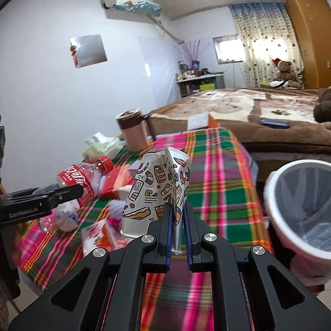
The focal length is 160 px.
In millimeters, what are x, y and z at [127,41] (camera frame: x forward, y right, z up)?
(1505, -510, 1583)

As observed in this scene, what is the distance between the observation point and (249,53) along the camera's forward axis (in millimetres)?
1756

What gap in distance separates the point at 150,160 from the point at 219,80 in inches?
104.21

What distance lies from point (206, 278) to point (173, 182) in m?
0.130

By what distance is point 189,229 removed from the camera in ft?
0.283

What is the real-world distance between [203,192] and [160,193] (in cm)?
16.6

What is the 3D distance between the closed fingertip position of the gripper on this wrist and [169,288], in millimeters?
108

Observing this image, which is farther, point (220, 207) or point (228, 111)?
point (228, 111)

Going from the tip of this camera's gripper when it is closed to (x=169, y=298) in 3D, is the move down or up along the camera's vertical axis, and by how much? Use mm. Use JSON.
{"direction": "down", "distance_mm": 113}

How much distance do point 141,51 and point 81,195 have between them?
223.5 cm

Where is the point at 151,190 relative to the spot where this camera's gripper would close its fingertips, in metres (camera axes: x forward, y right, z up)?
(0.005, -0.021, 0.018)

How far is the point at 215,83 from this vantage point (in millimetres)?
2141

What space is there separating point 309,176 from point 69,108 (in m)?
1.624

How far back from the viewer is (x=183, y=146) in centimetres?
46.7

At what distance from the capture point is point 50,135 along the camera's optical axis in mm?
1074

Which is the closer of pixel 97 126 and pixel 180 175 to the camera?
pixel 180 175

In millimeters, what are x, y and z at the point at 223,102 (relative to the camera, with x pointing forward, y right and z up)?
(1099, 447, 494)

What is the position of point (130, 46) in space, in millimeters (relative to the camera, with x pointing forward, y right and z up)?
(1555, -480, 1527)

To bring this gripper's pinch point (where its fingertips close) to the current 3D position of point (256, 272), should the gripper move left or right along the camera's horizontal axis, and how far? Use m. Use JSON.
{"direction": "right", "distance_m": 0.031}

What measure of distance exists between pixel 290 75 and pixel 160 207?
2.703m

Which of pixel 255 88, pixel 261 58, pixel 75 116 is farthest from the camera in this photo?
pixel 261 58

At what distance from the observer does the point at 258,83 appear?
1.964m

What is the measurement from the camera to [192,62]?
2401 millimetres

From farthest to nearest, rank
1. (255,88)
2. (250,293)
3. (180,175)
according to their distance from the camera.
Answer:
(255,88), (180,175), (250,293)

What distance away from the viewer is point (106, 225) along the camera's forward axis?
0.719 ft

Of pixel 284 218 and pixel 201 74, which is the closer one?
pixel 284 218

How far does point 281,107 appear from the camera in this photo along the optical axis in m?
0.803
